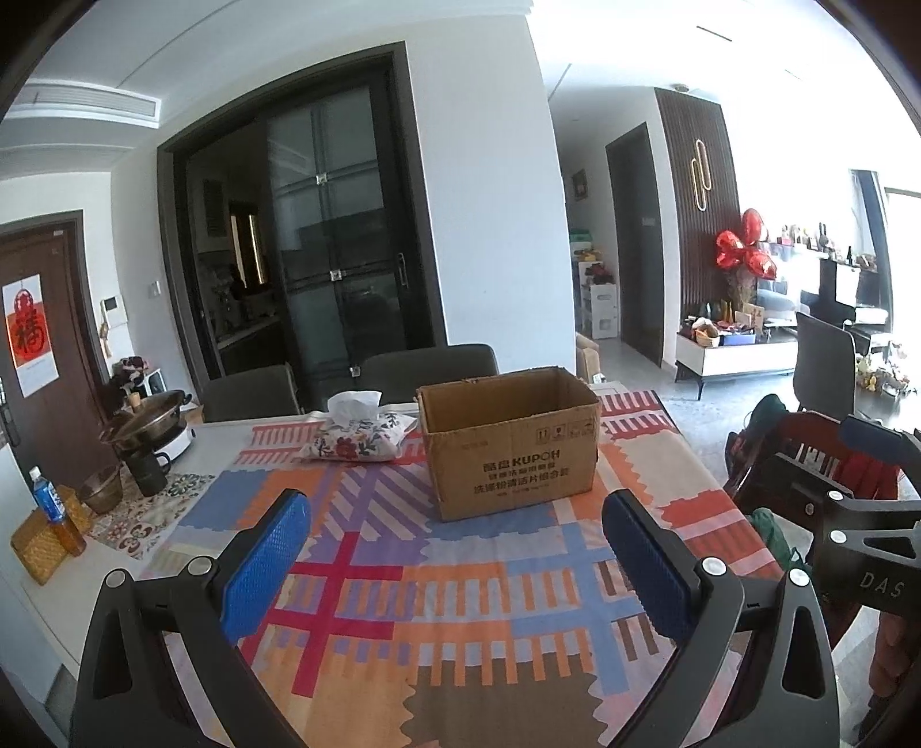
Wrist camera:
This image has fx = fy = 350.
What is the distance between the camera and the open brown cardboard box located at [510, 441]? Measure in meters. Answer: The distance from the camera to the open brown cardboard box located at [510, 441] is 0.429 m.
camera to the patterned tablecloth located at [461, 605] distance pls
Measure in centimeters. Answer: The patterned tablecloth located at [461, 605] appears at a camera distance of 34.5 cm.
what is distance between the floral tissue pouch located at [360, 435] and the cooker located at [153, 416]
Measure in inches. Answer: The estimated distance from the cooker located at [153, 416] to the floral tissue pouch located at [360, 435] is 23.0 in.
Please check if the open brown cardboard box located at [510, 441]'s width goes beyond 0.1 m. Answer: Yes.
